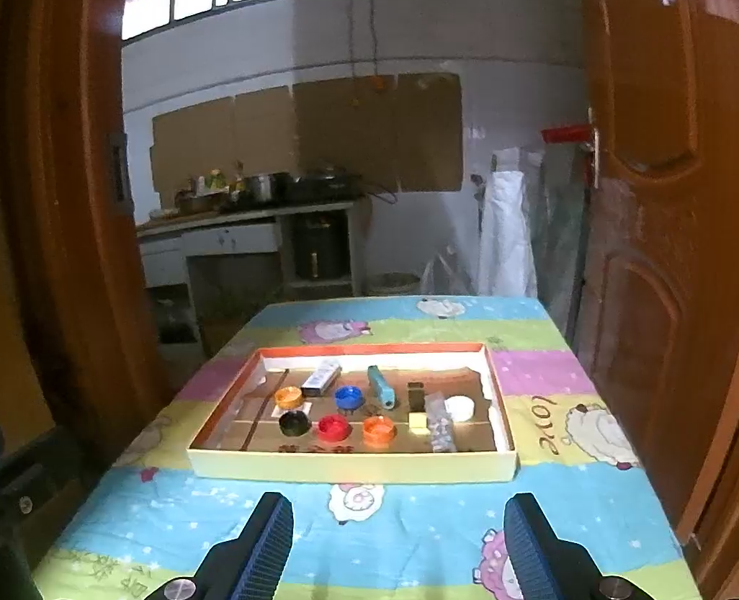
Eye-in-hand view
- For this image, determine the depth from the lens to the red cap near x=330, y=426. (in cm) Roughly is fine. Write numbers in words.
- forty-three centimetres
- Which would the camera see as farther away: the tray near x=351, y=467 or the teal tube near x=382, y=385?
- the teal tube
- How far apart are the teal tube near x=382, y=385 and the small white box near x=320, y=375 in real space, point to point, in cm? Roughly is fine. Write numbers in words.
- ten centimetres
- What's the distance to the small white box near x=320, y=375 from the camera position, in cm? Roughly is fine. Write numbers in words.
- fifty-three centimetres
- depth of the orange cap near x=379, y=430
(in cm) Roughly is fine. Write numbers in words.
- forty-two centimetres
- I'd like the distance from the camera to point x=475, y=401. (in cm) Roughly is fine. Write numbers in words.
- forty-seven centimetres
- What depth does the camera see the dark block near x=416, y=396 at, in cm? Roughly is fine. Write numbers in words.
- forty-five centimetres
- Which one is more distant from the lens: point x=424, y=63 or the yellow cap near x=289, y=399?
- point x=424, y=63
